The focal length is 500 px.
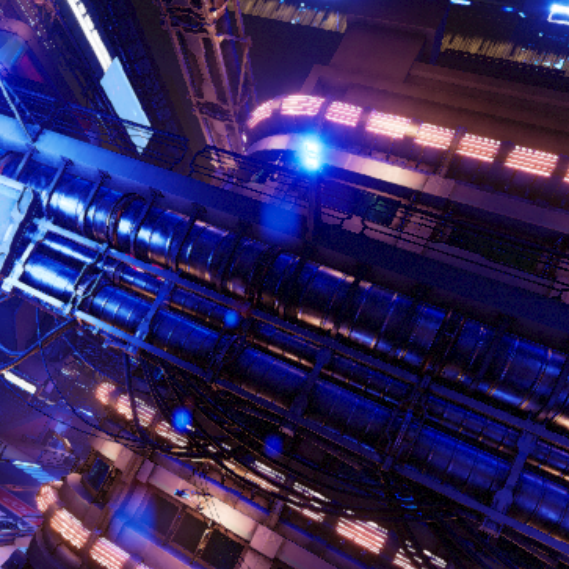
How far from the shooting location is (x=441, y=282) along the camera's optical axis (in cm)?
1296

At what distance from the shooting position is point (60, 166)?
16.0m

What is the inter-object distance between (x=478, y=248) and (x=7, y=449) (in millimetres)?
41460

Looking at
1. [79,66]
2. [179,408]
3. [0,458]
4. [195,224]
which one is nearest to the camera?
[195,224]

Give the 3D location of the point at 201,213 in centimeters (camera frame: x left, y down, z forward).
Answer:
(259, -205, 1542)

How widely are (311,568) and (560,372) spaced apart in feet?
29.3

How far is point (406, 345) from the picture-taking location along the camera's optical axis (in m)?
12.9

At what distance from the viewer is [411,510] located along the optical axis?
1216cm

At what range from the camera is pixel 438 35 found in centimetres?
2562

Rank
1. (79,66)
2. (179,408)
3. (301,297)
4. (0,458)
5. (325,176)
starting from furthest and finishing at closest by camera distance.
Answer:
(79,66), (0,458), (325,176), (179,408), (301,297)

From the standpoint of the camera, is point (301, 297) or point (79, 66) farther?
point (79, 66)

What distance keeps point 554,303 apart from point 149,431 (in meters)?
12.3

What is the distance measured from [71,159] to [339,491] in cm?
1281

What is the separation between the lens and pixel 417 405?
13.5 m

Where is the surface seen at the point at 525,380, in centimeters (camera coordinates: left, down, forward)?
(-540, 228, 1219)

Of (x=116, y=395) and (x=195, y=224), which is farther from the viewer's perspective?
(x=116, y=395)

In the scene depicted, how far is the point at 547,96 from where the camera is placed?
76.1 feet

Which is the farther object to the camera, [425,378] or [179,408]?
[179,408]

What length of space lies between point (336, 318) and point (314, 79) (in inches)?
591

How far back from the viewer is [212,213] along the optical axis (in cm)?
1489

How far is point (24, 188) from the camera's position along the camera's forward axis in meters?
15.0

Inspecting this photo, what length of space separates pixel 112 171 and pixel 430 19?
16.7m

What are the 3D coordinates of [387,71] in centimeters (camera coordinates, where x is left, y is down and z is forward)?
(-423, -902, 2454)
